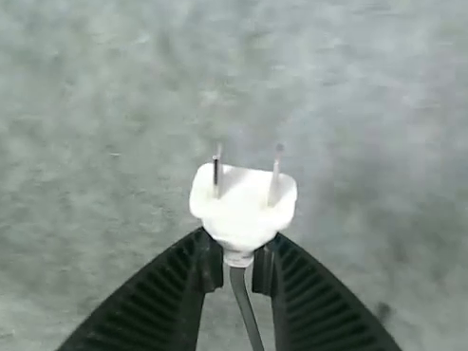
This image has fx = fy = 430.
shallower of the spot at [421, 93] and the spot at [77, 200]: the spot at [421, 93]
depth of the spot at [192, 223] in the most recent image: 22.6 centimetres
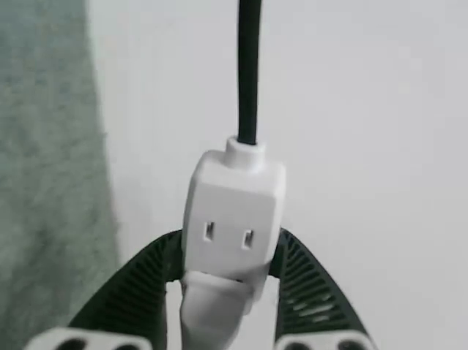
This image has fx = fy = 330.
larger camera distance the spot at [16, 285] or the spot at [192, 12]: the spot at [192, 12]
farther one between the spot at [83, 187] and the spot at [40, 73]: the spot at [83, 187]
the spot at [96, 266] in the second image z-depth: 25.1 centimetres
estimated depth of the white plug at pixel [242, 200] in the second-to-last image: 13.1 centimetres
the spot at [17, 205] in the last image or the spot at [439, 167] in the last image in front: the spot at [17, 205] in the last image
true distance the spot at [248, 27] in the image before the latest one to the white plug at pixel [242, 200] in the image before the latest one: 8.8 centimetres
